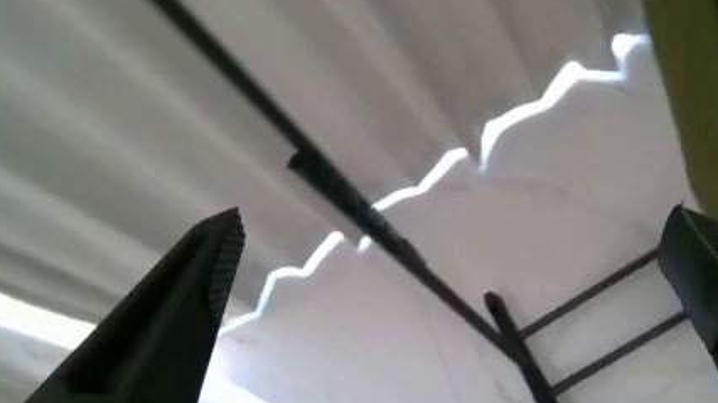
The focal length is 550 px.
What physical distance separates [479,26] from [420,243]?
556 mm

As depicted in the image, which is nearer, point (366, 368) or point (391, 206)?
point (366, 368)

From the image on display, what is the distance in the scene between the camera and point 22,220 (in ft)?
4.30

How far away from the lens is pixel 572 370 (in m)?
1.03

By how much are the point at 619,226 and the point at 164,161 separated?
3.405 feet

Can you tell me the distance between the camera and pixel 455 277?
132.2 centimetres

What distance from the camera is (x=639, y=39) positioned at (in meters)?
1.37

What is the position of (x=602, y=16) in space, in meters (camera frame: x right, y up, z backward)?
(0.587, 0.446, -1.297)

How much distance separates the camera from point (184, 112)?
1.24 metres

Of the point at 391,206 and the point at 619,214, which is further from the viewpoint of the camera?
the point at 391,206

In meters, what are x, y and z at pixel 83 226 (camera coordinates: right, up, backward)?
(-0.648, -0.062, -1.351)

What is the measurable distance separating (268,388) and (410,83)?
0.88 m

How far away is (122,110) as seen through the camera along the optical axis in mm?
1216

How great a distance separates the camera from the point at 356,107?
1.35 metres

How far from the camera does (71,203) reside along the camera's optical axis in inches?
51.14

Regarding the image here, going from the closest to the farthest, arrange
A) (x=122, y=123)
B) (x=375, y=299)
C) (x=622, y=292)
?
(x=622, y=292) → (x=122, y=123) → (x=375, y=299)

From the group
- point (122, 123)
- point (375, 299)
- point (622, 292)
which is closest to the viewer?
point (622, 292)

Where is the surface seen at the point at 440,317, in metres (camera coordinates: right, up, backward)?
(0.196, -0.277, -1.277)

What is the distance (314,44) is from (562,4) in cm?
58.4

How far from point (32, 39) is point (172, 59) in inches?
9.49

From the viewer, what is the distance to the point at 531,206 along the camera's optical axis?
4.289 ft

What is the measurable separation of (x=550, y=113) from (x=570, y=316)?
1.922ft

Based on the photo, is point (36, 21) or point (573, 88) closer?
point (36, 21)
